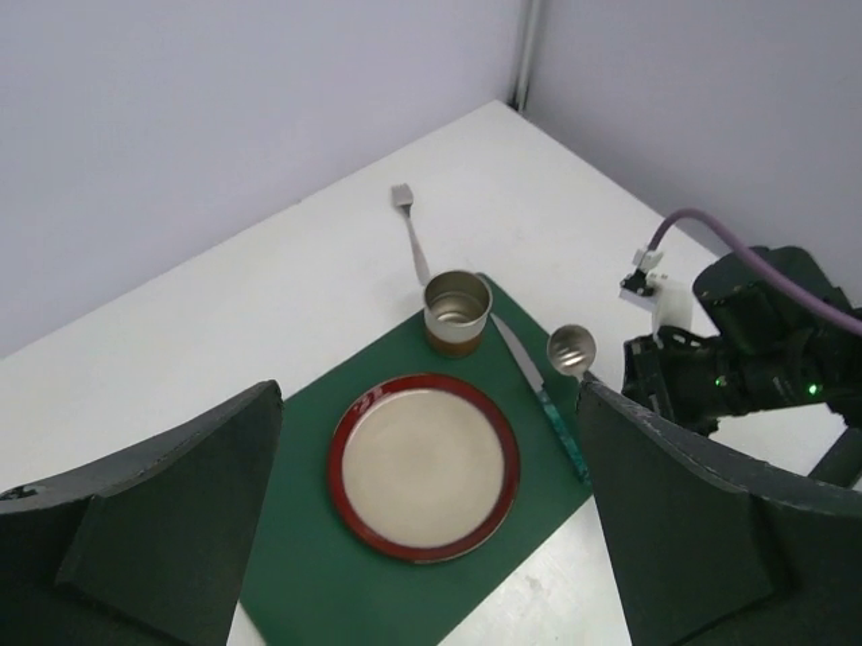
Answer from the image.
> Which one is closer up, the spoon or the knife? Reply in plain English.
Checking the spoon against the knife, the one with less depth is the spoon.
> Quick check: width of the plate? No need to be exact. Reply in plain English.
The width of the plate is 199 mm.
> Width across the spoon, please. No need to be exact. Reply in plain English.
Side to side, the width of the spoon is about 49 mm.
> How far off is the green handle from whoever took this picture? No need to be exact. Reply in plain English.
The estimated depth of the green handle from the camera is 588 mm.
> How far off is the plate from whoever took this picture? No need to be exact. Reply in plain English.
The plate sits 569 mm from the camera.
